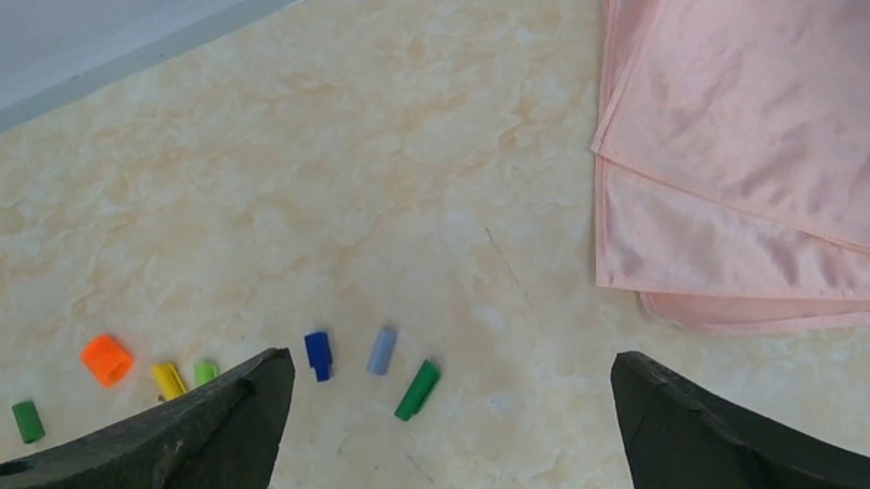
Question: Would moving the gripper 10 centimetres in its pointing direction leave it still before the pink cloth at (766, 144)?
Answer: Yep.

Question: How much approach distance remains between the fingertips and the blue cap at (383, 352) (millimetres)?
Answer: 136 millimetres.

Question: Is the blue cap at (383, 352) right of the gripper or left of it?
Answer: Left.

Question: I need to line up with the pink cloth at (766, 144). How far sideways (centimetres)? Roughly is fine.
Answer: 20 centimetres to the right.

